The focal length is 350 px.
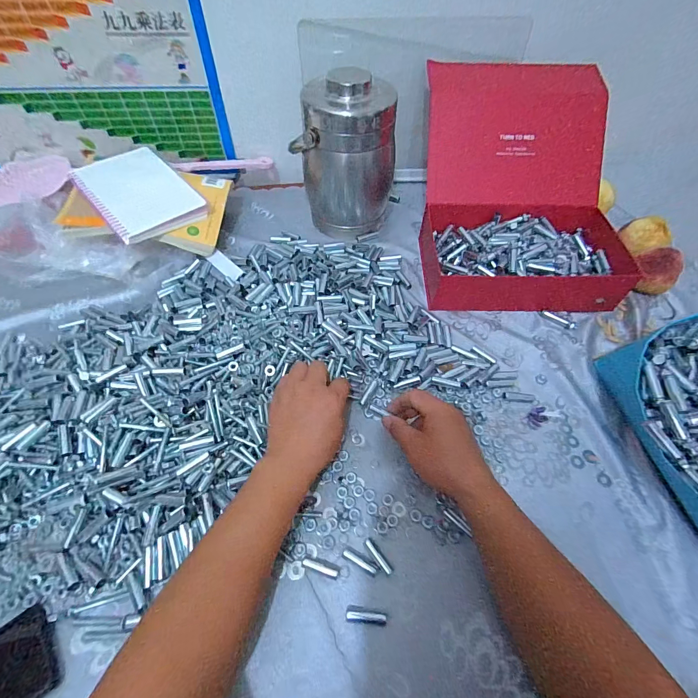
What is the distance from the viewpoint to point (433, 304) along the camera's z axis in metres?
0.592

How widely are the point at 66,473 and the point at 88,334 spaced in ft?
0.696

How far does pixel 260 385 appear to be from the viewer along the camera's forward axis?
0.444m

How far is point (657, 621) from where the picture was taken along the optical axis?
0.349m

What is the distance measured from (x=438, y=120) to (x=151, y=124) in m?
0.530

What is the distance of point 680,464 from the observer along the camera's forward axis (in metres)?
0.350

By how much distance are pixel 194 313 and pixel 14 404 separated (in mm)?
246

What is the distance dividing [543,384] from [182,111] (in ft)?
2.559

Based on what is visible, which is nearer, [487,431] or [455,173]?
[487,431]

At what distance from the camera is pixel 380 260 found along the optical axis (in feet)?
2.043

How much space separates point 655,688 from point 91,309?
2.528 feet

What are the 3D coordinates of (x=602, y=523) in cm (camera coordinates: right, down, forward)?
(29.0, 19.9, 39.4)

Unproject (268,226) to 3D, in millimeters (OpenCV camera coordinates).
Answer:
(-161, -243, 688)

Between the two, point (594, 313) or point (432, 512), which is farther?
point (594, 313)

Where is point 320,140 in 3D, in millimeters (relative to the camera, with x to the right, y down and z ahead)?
(-45, -325, 540)

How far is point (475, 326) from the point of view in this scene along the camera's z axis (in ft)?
1.795

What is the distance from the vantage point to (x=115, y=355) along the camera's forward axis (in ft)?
1.611

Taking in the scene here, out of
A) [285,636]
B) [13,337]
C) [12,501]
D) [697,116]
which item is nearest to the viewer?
[285,636]

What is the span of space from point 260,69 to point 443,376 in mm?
619

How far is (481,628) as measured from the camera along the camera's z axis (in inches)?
13.41

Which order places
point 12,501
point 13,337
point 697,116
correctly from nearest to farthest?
1. point 12,501
2. point 13,337
3. point 697,116

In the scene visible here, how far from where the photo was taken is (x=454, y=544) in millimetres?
376

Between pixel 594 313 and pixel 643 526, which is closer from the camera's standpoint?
pixel 643 526
